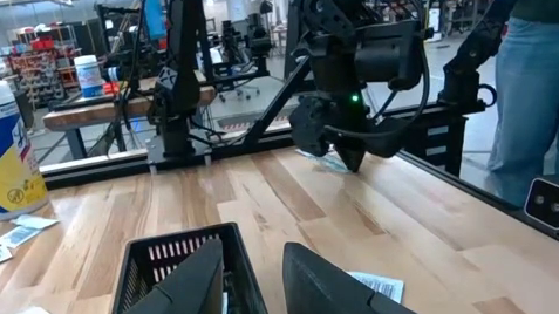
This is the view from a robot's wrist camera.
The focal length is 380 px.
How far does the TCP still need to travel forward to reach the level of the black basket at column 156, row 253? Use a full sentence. The fingertips would draw level with the black basket at column 156, row 253 after a forward move of 0.246 m.
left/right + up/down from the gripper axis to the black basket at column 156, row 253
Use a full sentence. It's 0.081 m left and 0.129 m down in the gripper's frame.
